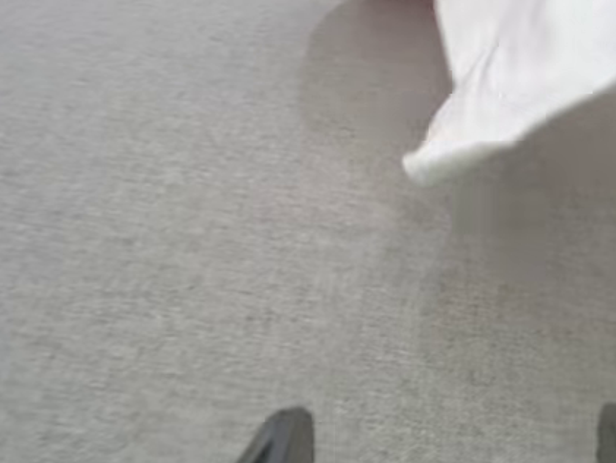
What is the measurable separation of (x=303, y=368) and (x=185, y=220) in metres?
0.061

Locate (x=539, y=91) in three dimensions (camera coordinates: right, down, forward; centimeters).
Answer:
(5.2, -3.2, 16.4)

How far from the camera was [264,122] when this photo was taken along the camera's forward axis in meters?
0.252

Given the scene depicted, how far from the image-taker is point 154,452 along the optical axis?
0.503 ft

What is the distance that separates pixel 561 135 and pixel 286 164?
0.102m

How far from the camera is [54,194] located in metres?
0.216

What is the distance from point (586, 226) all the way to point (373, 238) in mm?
67

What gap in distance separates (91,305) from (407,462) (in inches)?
3.33

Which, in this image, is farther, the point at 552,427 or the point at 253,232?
the point at 253,232

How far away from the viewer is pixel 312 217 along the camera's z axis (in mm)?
212

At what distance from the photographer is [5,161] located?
227 mm

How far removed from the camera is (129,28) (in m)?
0.309

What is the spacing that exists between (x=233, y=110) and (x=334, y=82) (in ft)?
0.143

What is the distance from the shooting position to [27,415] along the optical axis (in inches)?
6.29

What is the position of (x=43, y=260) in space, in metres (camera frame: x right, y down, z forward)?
(-0.064, 0.008, 0.195)

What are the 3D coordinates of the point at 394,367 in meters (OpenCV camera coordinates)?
(0.020, 0.032, 0.170)

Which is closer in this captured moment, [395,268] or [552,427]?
[552,427]

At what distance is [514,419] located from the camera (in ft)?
0.523

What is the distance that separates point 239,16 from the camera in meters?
0.328

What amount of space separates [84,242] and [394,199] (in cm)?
8.5
